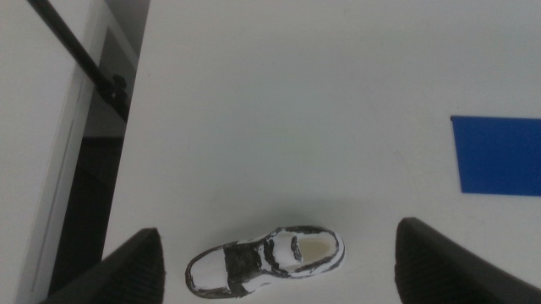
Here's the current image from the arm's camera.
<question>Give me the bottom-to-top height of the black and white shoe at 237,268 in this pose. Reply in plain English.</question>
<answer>In this pose, the height of the black and white shoe at 237,268 is 71 mm.</answer>
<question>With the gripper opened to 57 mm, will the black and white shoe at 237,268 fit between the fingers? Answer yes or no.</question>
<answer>yes</answer>
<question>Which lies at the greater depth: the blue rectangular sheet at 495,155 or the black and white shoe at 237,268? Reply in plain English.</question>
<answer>Between the blue rectangular sheet at 495,155 and the black and white shoe at 237,268, the object deeper in the scene is the blue rectangular sheet.</answer>
